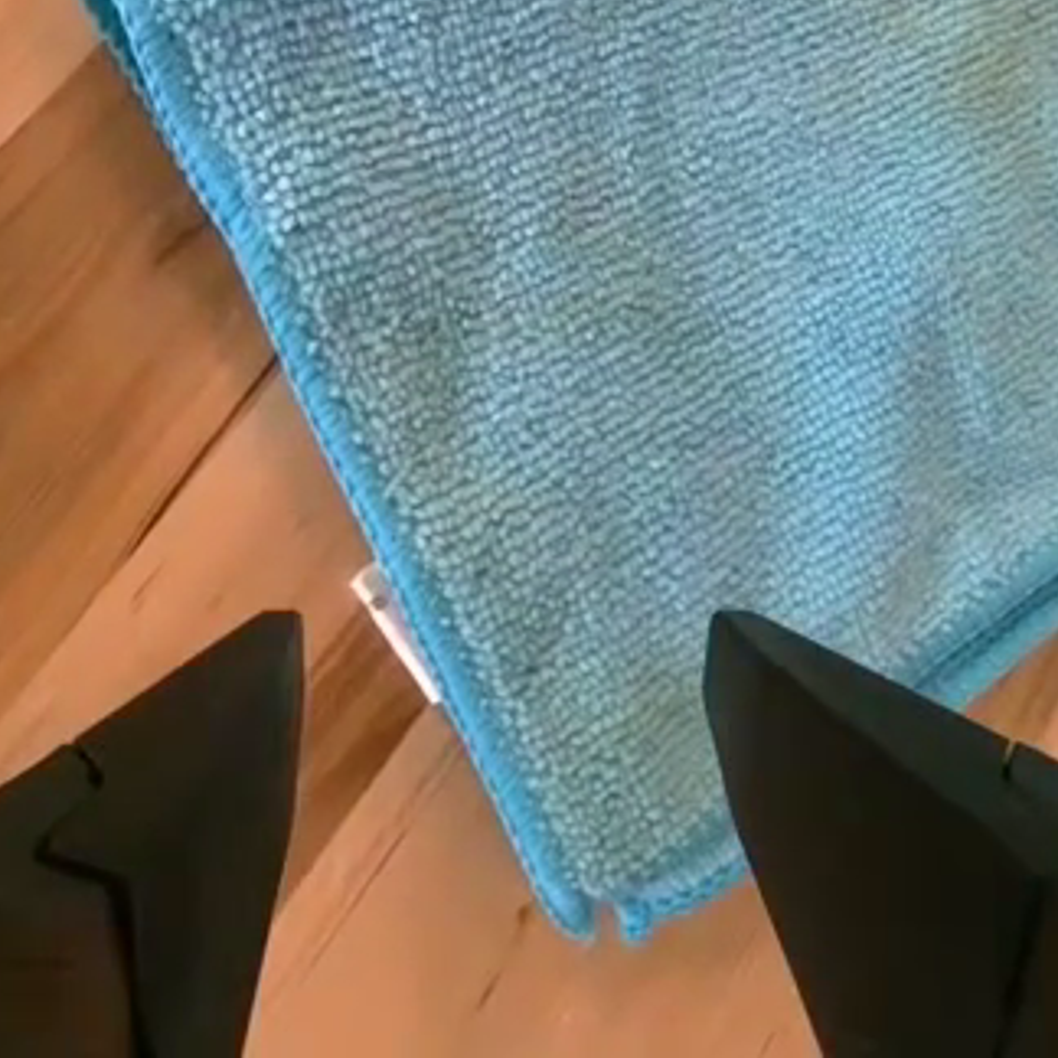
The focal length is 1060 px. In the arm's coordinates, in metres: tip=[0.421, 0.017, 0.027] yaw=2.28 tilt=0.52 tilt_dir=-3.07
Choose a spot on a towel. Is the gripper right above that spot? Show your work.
Towel: pixel (844, 230)
Where the gripper would land: (432, 641)
Offset right in the image ~ 0.068 m
Offset up in the image ~ 0.060 m
Image right, in the arm's axes = (cos(yaw), sin(yaw)) = (cos(2.28), sin(2.28)) = (-0.651, 0.759)
Image up, in the arm's axes = (-sin(yaw), cos(yaw)) = (-0.759, -0.651)
Move = offset right * image right + offset up * image up = 0.068 * (-0.651, 0.759) + 0.060 * (-0.759, -0.651) = (-0.090, 0.013) m
New position = tip + move = (0.421, 0.017) + (-0.090, 0.013) = (0.331, 0.030) m
Distance to move = sqrt((-0.090)**2 + 0.013**2) = 0.091 m
Lined up (within 0.02 m)? 0.091 >= 0.02, so no
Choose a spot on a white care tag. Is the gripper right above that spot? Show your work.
White care tag: pixel (370, 586)
Where the gripper would land: (432, 641)
Offset right in the image ~ -0.006 m
Offset up in the image ~ 0.007 m
Image right, in the arm's axes = (cos(yaw), sin(yaw)) = (cos(2.28), sin(2.28)) = (-0.651, 0.759)
Image up, in the arm's axes = (-sin(yaw), cos(yaw)) = (-0.759, -0.651)
Move = offset right * image right + offset up * image up = -0.006 * (-0.651, 0.759) + 0.007 * (-0.759, -0.651) = (-0.001, -0.009) m
New position = tip + move = (0.421, 0.017) + (-0.001, -0.009) = (0.420, 0.008) m
Distance to move = sqrt((-0.001)**2 + (-0.009)**2) = 0.009 m
Lined up (within 0.02 m)? 0.009 < 0.02, so yes
